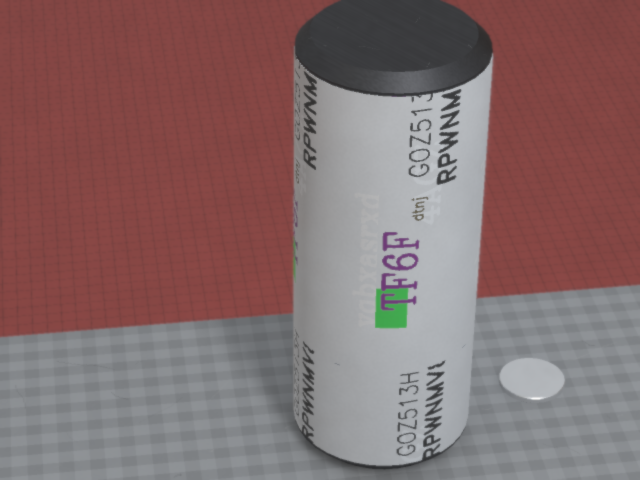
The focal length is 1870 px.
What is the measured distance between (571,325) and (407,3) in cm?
15.1

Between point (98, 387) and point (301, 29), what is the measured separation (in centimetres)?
14.6

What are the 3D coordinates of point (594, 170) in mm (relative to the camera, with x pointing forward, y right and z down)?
(1913, 281, -71)

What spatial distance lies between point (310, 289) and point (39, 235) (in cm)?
130.8

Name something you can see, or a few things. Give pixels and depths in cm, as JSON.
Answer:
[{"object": "can", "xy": [387, 226], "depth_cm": 50.0}]

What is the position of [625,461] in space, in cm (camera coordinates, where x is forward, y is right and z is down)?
(55.7, 9.1, 6.6)

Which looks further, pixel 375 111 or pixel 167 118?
pixel 167 118

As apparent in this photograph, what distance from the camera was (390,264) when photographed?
50.7cm

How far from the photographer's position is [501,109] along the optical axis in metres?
2.013

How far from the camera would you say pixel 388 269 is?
0.508m

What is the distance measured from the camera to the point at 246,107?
201.2 cm

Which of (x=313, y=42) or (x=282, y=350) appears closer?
(x=313, y=42)

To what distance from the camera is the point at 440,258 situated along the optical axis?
510 millimetres

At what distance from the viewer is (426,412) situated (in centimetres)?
53.9

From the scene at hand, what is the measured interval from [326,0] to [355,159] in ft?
5.751

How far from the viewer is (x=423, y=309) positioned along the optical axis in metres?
0.517

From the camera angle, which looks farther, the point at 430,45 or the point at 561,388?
the point at 561,388

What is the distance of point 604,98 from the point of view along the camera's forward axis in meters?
2.035
